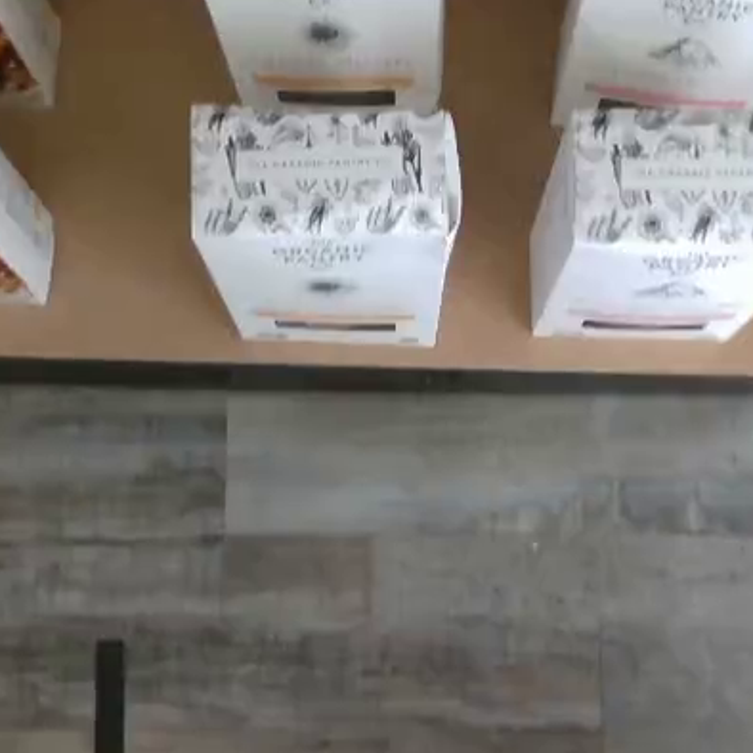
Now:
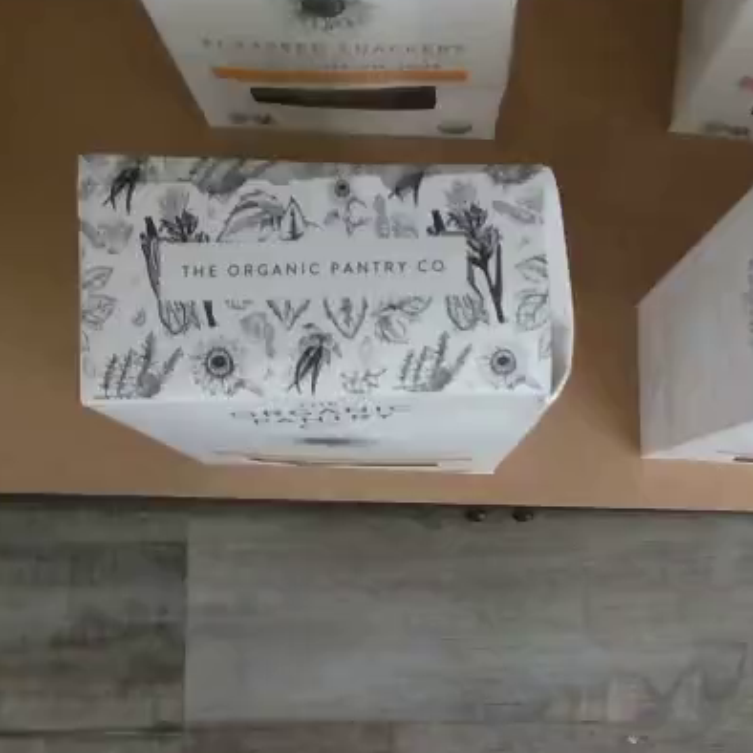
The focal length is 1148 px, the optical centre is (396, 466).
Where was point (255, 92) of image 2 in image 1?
[280, 94]
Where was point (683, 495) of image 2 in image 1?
[559, 361]
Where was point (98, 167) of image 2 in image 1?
[203, 110]
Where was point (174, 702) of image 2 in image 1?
[217, 520]
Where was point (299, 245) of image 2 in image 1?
[311, 150]
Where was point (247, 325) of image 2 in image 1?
[283, 194]
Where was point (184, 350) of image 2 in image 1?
[248, 208]
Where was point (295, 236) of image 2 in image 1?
[309, 145]
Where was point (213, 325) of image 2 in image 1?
[264, 194]
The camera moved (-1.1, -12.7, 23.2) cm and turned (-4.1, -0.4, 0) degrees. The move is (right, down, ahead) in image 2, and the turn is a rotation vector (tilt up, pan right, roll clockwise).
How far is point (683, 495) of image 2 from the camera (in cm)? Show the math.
In image 1: (559, 361)
Lens distortion: small
Corrected for the turn = (559, 361) rotated by (4.1, 0.4, 0) degrees = (569, 277)
Parallax in y = 277 - 495 = -218 px
Pixels from centre = 277 - 466 = -189 px
Depth = (focal length * move down - pixels from centre * move ahead) / parallax = (1148 * (-12.7) - (-189) * 23.2) / (-218) = (-14579.6 - (-4384.8)) / (-218) = -10194.8 / (-218) = 46.8 cm
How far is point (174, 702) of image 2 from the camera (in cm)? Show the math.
In image 1: (217, 520)
Lens distortion: small
Corrected for the turn = (217, 520) rotated by (4.1, 0.4, 0) degrees = (225, 438)
Parallax in y = 438 - 702 = -264 px
Pixels from centre = 438 - 466 = -28 px
Depth = (focal length * move down - pixels from centre * move ahead) / parallax = (1148 * (-12.7) - (-28) * 23.2) / (-264) = (-14579.6 - (-649.6)) / (-264) = -13930 / (-264) = 52.8 cm
